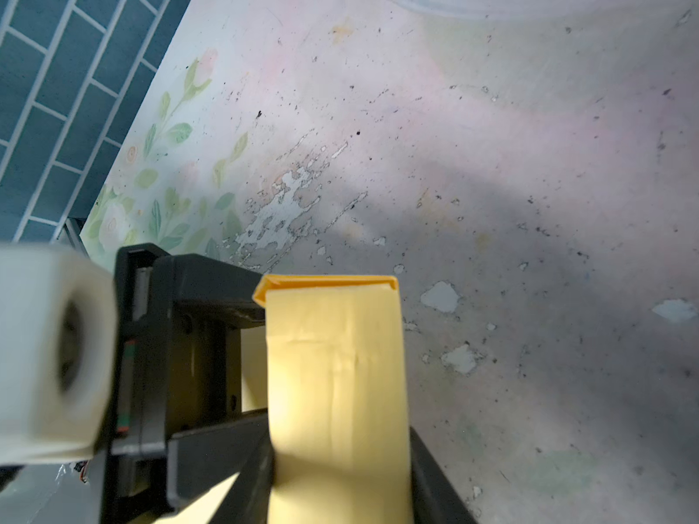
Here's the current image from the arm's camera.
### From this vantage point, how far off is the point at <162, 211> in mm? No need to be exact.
Looks like 344 millimeters.

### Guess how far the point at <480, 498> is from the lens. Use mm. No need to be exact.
156 millimeters, roughly.

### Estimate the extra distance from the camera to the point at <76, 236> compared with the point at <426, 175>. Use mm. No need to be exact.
Close to 239 millimeters.

